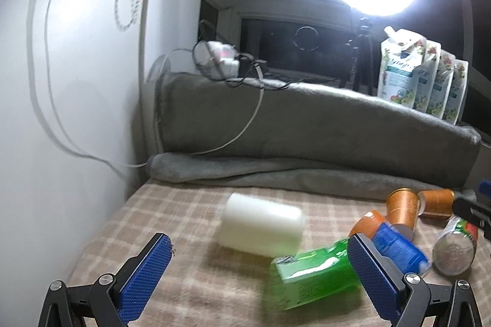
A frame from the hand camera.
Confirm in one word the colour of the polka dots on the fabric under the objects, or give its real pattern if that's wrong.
Plaid
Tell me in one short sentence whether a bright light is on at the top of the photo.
Yes, a bright light is on at the top.
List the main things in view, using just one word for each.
Gripper, cylinders, pouches, cable, cushion, bedding, light, wall
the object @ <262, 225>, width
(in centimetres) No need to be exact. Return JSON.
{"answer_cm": 10}
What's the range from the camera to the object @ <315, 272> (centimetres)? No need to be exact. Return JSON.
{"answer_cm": 19}
